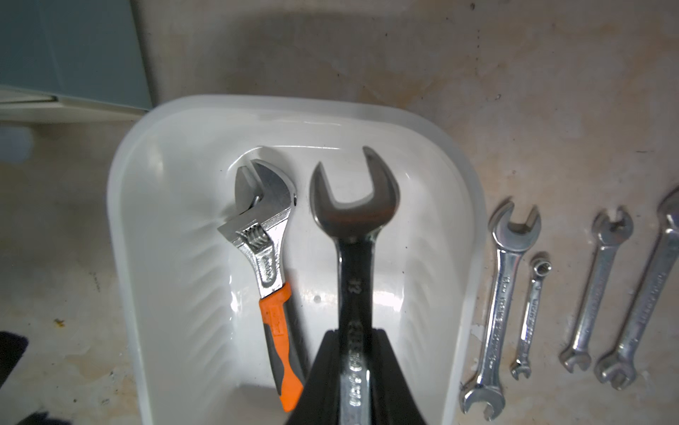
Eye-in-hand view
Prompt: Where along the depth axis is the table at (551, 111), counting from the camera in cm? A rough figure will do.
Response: 15

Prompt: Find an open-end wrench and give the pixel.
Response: (354, 206)

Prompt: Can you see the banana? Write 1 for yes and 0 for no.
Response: 0

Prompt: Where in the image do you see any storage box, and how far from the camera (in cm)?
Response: (121, 228), 10 centimeters

